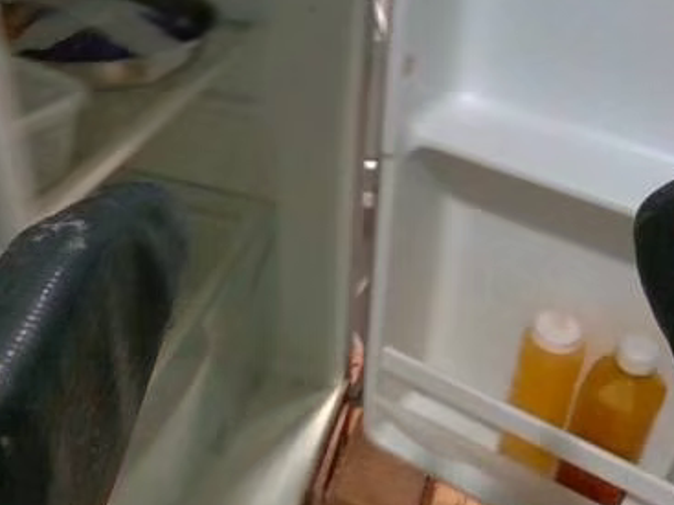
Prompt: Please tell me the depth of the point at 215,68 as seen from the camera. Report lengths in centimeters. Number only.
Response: 59.9

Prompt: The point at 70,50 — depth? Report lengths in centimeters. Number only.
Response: 50.6

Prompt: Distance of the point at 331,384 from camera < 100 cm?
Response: yes

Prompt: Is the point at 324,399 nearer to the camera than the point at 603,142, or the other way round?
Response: point at 603,142

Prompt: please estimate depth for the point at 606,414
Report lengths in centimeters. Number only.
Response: 56.6

